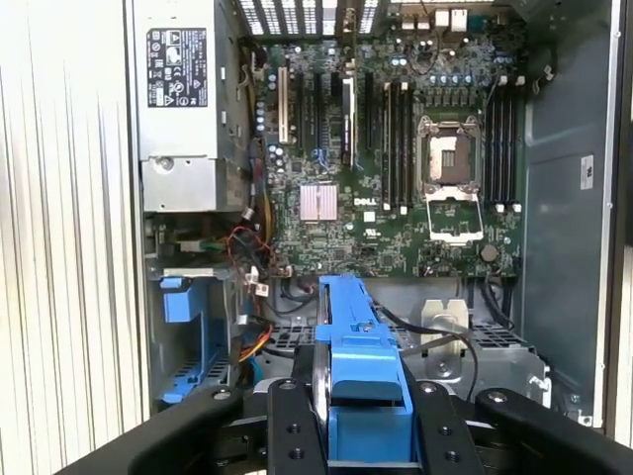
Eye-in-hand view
the surface at [15, 155] depth (from camera) - 0.490 meters
less depth (the surface at [335, 427] vs the motherboard located at [396, 167]) - the surface at [335, 427]
viewer distance to the surface at [523, 353] - 0.400 meters
estimated depth of the surface at [212, 331] - 0.408 meters
the surface at [419, 63] camera depth - 0.456 meters
